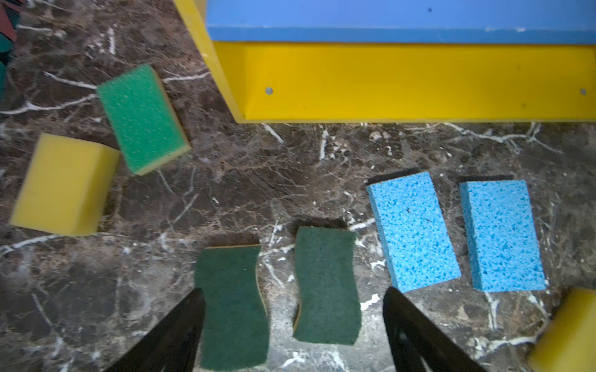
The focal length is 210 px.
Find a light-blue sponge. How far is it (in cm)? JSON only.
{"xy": [410, 222], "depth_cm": 25.1}
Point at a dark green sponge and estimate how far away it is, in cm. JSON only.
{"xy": [327, 322], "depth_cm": 22.2}
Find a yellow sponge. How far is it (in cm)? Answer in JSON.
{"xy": [60, 200], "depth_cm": 22.6}
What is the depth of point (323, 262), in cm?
23.1
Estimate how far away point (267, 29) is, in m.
0.14
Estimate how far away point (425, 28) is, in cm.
14.0
